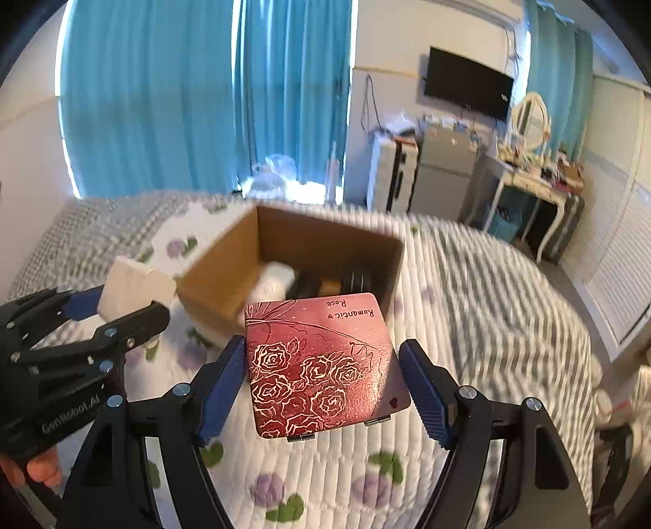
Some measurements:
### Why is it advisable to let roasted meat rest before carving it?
Resting allows the meat to retain more of its juices when it is carved.

### Is it the case that point (x=472, y=183) is closer to the camera than the red rose-patterned case at (x=321, y=361)?
No

### Please tell me the depth of point (x=466, y=337) as seen from the camera. Answer in a sentence.
Its depth is about 11.9 inches.

### What's the distance from my viewpoint to point (x=323, y=437)? Answer in a sentence.
It's about 9.5 inches away.

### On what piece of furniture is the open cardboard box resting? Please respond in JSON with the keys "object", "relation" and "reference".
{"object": "cardboard box", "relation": "on", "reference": "bed"}

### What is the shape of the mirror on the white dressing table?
Oval

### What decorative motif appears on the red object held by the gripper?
The red object is decorated with a cluster of roses outlined in a pale colour.

